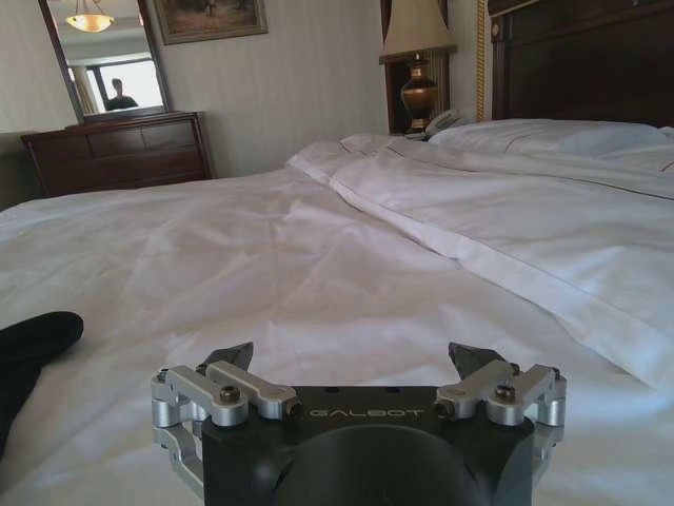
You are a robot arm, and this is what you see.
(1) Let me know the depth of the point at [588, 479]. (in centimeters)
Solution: ~25 centimeters
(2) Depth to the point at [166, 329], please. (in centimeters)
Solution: ~53 centimeters
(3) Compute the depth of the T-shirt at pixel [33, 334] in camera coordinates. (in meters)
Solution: ~0.50 meters
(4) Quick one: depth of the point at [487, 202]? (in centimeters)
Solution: ~57 centimeters
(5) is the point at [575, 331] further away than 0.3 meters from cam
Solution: yes
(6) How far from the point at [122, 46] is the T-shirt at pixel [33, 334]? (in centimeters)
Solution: ~329 centimeters
